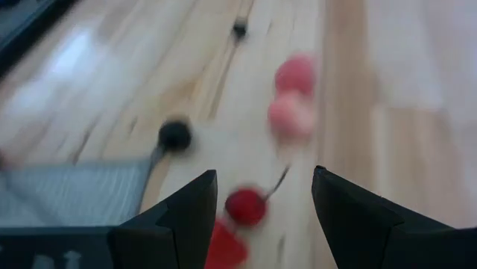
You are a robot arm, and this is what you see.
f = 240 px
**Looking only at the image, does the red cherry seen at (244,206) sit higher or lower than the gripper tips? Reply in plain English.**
The red cherry seen at (244,206) is lower in the image.

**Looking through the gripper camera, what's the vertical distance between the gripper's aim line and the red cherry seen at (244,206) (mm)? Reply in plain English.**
Roughly 24 mm down.

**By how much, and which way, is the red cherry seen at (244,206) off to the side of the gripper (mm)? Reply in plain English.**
About 8 mm to the left, I think.

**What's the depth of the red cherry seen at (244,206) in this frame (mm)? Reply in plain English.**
About 130 mm.

